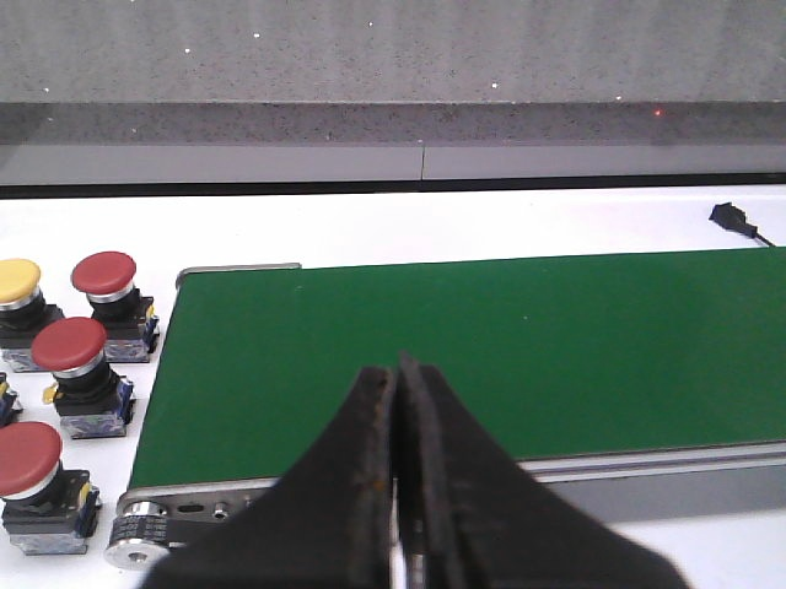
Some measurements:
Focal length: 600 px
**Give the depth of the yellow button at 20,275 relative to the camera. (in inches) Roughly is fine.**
15 inches

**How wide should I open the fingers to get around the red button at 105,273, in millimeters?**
36 millimeters

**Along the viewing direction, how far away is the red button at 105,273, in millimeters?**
377 millimeters

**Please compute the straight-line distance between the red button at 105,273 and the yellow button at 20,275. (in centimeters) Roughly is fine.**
5 centimeters

